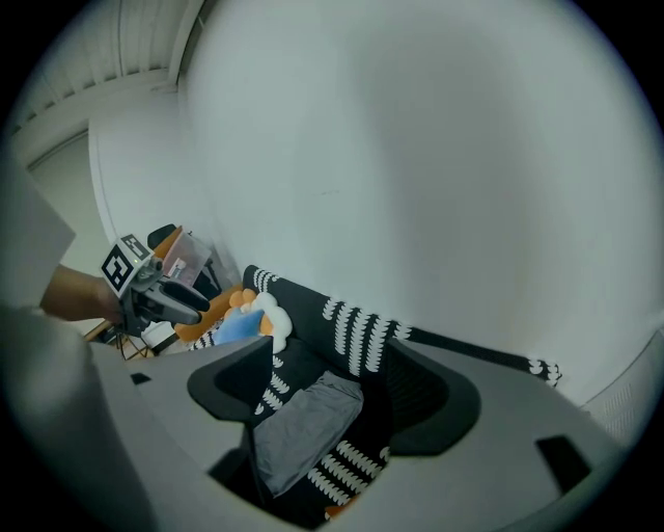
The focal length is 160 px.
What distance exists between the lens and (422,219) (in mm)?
286

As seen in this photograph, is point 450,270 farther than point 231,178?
No

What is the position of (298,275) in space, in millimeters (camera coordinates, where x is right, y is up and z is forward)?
(-150, -40, 670)

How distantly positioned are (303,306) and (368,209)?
1.572 feet

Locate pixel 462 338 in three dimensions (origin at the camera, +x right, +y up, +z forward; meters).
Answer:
(0.353, -0.195, 0.333)

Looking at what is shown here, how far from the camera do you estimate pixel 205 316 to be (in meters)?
0.79

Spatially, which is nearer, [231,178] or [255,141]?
[255,141]

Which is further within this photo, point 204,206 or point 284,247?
point 204,206

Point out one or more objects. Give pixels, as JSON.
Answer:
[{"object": "shorts", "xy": [306, 431]}]

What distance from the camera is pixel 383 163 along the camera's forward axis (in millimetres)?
279

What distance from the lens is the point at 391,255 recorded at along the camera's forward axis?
36.9 centimetres

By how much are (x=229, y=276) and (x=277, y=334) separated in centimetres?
117.2

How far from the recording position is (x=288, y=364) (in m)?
0.64

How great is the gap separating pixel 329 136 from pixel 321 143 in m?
0.03

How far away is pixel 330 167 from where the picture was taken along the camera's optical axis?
354 millimetres

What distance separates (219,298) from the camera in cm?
89.9

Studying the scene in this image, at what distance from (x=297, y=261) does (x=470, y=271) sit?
563mm

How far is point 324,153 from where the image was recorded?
0.34m
